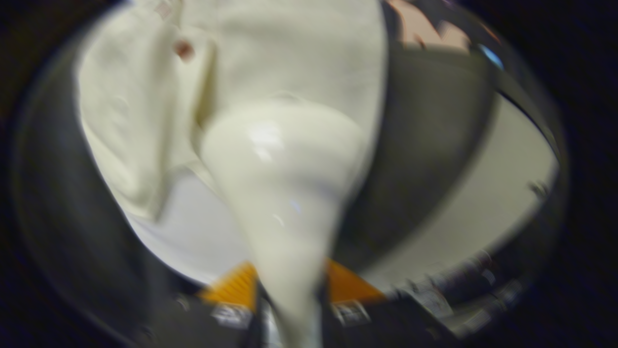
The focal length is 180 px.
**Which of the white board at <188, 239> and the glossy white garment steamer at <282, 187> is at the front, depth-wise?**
the glossy white garment steamer

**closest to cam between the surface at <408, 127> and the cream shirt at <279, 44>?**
the cream shirt at <279, 44>

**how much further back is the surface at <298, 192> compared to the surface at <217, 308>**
1.9 inches

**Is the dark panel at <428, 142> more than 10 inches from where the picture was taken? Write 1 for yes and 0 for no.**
0

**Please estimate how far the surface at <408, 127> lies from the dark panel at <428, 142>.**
0.8 inches

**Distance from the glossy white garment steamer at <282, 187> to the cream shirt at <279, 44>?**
4.1 inches

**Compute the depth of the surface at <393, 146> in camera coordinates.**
4.8 inches

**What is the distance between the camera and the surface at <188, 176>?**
5.3 inches

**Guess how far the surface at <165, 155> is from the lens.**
4.7 inches

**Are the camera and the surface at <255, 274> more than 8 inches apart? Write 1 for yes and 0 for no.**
0

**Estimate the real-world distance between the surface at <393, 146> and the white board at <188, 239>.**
9.1 inches

